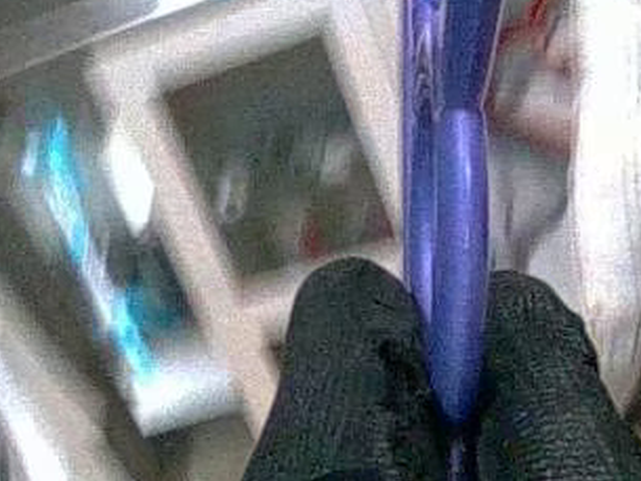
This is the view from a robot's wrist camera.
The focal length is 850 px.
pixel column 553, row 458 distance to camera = 6.2 centimetres
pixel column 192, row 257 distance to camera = 106.4 centimetres
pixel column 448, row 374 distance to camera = 7.3 centimetres
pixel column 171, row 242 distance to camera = 106.3 centimetres
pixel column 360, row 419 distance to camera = 6.5 centimetres
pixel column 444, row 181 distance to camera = 7.6 centimetres
